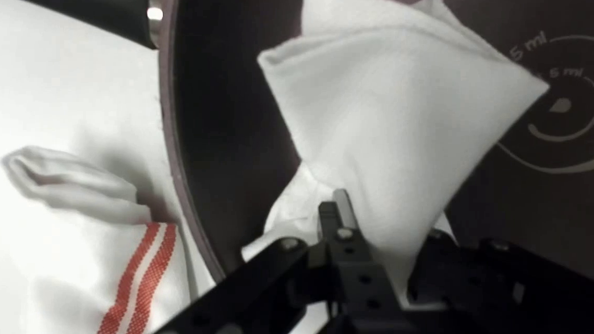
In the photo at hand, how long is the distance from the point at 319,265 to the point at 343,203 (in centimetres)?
3.4

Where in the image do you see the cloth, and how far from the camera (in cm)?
(392, 100), 13.7 cm

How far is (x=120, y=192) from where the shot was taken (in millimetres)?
214

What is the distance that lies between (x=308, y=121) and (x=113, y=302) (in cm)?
15.8

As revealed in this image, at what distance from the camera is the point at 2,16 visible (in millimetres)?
238

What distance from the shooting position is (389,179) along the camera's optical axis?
136 millimetres

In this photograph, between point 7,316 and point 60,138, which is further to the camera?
point 7,316

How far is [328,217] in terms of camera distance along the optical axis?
13.7 cm

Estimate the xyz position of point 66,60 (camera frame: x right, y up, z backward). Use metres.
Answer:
(-0.140, 0.065, -0.233)

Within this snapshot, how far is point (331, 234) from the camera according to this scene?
12.3 centimetres

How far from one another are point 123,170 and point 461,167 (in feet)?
0.65

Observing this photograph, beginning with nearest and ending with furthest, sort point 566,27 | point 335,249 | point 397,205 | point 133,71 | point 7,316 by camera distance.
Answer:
1. point 335,249
2. point 397,205
3. point 566,27
4. point 133,71
5. point 7,316

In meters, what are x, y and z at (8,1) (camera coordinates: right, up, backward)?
(-0.176, 0.101, -0.234)

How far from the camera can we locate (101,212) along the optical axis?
7.67 inches

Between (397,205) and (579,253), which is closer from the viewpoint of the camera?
(397,205)

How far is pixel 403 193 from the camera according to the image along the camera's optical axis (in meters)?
0.13

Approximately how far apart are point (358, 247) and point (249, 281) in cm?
3.4

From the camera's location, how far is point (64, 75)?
0.24m
